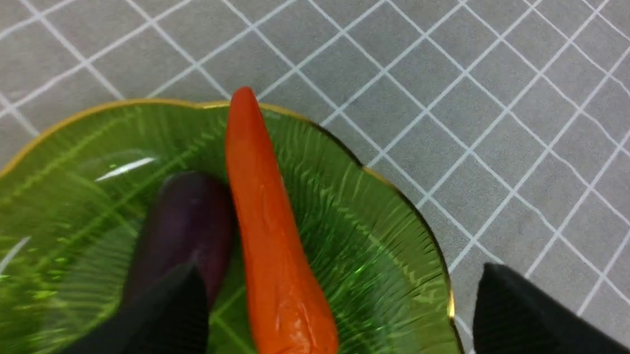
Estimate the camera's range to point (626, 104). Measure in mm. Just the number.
405
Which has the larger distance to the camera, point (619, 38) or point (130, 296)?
point (619, 38)
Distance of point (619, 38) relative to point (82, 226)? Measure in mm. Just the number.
448
